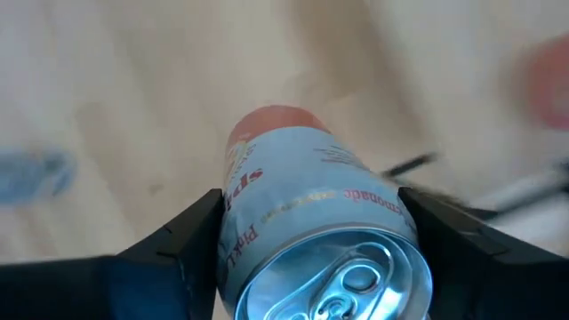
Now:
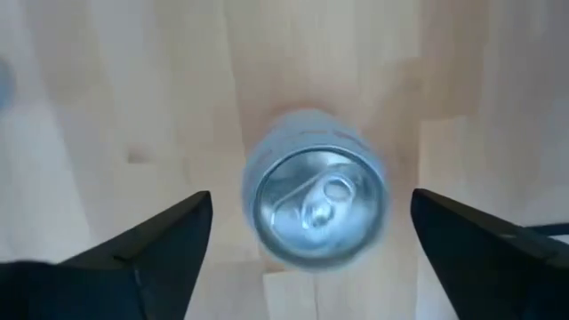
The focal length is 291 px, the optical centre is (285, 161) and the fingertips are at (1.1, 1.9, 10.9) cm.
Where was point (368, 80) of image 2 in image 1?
[281, 92]
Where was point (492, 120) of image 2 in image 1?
[373, 89]
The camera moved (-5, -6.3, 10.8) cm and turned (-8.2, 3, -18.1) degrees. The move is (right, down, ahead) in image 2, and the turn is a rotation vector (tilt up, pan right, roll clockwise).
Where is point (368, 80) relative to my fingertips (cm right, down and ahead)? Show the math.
In image 1: (281, 92)
Lens distortion: small
Without the rotation = (281, 92) rotated by (8.2, -3, 18.1) degrees = (295, 47)
Parallax in x = 295 − 368 = -73 px
Pixels from centre = 295 − 285 = 10 px
Depth = (focal length × move right − pixels from centre × move ahead) / parallax = (291 × (-5) − 10 × 10.8) / (-73) = (-1455 − 108) / (-73) = -1563 / (-73) = 21.4 cm
Right of the camera = (x − centre x) × depth / focal length = (368 − 285) × 21.4 / 291 = 6.1 cm
Down from the camera = (y − centre y) × depth / focal length = (80 − 161) × 21.4 / 291 = -6.0 cm
From the fingertips = (right, down, depth) − fingertips = (6.1, -6.0, 21.4) − (1.1, 1.9, 10.9) = (5.0, -7.9, 10.5) cm
Between the fingers? no
